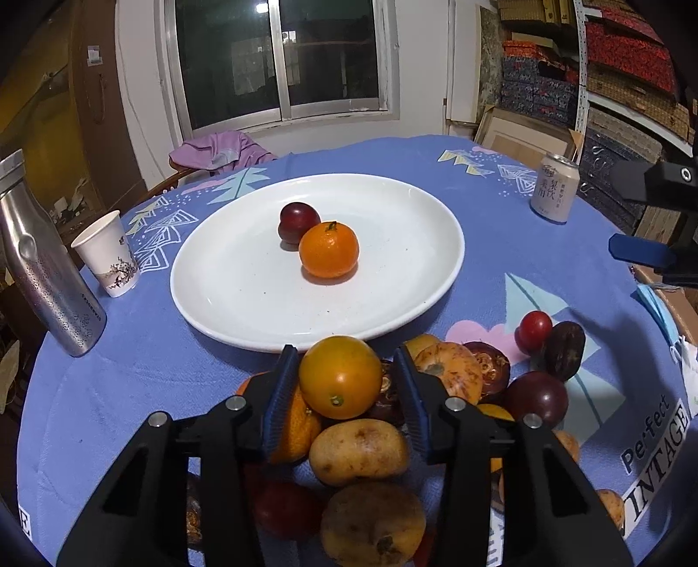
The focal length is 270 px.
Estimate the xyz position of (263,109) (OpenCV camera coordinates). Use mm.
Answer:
(-427, -935, 1141)

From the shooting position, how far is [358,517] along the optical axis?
7.2cm

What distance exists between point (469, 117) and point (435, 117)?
22.8cm

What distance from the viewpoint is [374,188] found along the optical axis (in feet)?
0.975

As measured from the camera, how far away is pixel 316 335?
0.173m

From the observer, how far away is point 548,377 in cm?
10.8

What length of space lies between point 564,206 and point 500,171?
18.3 cm

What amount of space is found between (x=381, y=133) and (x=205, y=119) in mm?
952

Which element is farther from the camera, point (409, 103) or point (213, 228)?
point (409, 103)

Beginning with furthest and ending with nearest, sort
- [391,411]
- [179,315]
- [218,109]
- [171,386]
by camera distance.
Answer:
[218,109]
[179,315]
[171,386]
[391,411]

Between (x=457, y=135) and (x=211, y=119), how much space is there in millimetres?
1393

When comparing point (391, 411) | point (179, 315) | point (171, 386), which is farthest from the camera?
point (179, 315)

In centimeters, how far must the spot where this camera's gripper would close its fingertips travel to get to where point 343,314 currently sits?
5.7

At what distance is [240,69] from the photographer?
37.44 inches

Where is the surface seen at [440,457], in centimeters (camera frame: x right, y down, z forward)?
(2.7, 4.9, 6.2)

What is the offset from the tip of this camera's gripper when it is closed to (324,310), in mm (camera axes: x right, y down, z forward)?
(-14, -18, 60)

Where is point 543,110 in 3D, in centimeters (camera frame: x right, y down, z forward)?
(102.4, -91.2, 86.2)

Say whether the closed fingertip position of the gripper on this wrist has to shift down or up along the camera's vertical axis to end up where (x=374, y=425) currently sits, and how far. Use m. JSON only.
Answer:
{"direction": "down", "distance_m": 0.023}

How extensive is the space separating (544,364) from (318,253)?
17.3 cm

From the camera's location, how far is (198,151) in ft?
2.785

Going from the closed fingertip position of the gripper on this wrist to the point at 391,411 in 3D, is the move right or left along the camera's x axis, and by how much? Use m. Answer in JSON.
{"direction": "right", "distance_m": 0.023}

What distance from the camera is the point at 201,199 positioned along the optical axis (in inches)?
15.29

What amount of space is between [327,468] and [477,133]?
5.627ft

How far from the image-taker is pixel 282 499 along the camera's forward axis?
0.284 ft

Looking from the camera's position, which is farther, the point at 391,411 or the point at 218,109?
the point at 218,109

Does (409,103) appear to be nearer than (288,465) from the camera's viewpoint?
No

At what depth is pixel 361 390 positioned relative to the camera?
0.328 ft
